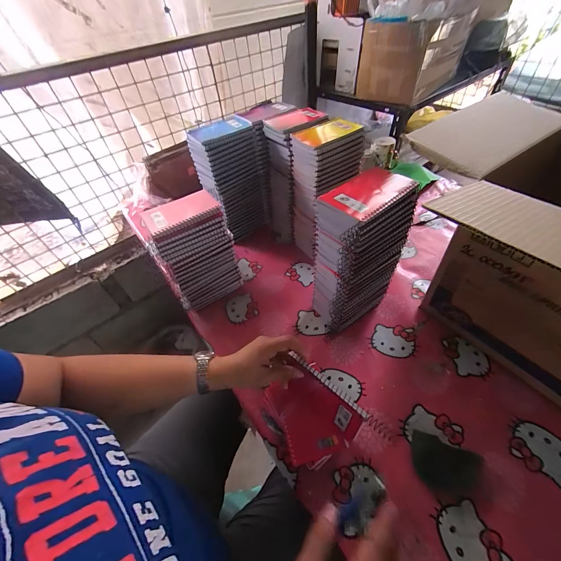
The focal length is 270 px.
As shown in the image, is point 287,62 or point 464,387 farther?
point 287,62

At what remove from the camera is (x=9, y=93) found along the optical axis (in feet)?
2.257

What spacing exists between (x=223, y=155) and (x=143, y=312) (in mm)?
867

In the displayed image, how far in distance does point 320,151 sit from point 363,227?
0.240m

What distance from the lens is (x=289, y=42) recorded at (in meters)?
1.074

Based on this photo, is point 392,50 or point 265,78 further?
point 265,78

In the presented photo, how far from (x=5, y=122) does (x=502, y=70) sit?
6.240ft

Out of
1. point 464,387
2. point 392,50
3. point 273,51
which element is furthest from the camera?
point 273,51

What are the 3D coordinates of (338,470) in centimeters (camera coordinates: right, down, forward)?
(8.8, 28.7, 40.8)

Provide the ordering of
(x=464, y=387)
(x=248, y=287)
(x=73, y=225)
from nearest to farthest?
1. (x=464, y=387)
2. (x=248, y=287)
3. (x=73, y=225)

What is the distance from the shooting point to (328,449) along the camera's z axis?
15.27 inches

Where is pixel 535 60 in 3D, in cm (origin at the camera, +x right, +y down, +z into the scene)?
(111.4, -96.1, 117.8)

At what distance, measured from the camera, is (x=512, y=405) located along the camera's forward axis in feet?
1.460

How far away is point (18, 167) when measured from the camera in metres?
0.781

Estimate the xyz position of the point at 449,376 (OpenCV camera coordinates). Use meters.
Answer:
(0.302, 0.171, 0.481)

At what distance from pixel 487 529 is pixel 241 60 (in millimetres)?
1374

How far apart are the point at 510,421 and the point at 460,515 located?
0.169 metres

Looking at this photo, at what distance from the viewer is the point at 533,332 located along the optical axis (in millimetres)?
406

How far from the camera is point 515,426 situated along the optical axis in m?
0.425

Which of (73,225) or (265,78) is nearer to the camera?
(73,225)

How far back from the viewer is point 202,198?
0.539 m

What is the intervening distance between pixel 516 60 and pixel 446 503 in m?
1.747

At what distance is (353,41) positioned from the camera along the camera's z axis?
0.951 metres
